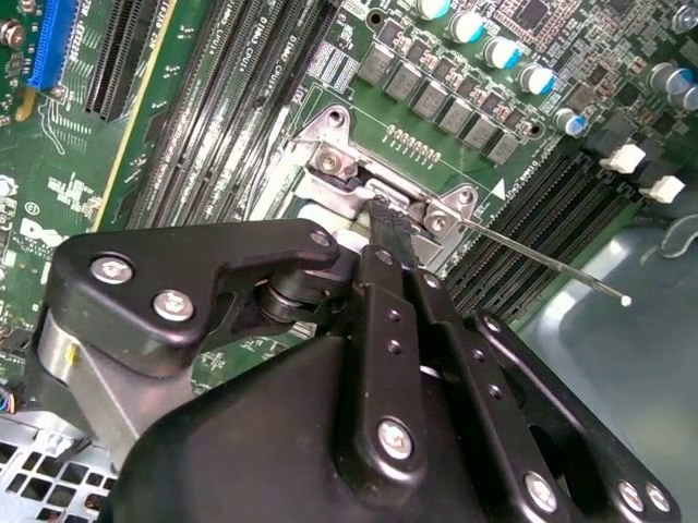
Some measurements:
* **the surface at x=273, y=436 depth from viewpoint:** 61 millimeters
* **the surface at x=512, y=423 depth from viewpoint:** 77 millimeters
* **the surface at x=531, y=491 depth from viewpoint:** 64 millimeters
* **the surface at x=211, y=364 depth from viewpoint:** 206 millimeters
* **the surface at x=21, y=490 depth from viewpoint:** 231 millimeters
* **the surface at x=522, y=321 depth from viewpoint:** 192 millimeters
